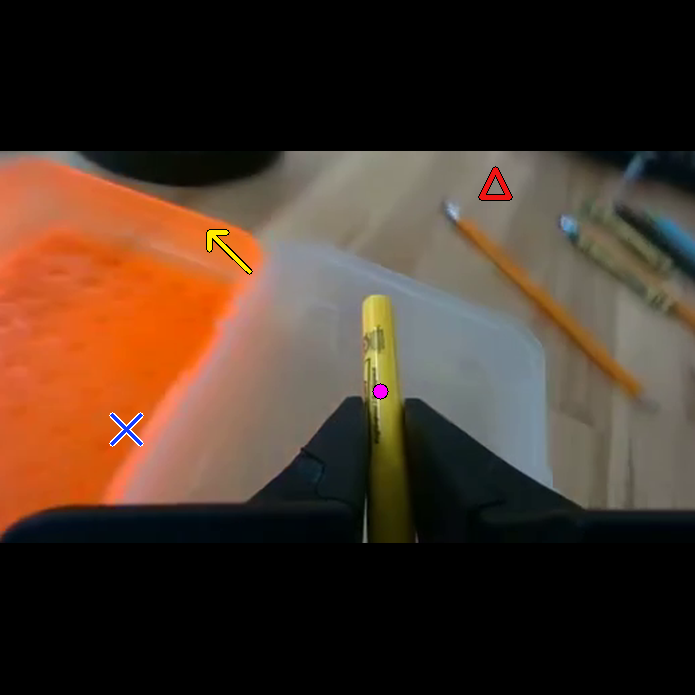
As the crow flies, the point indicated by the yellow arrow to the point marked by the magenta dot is 149 mm.
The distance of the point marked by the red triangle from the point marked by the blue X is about 322 mm.
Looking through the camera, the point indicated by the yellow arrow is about 209 mm away.
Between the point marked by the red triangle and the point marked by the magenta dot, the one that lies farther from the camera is the point marked by the red triangle.
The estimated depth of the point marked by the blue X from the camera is 168 mm.
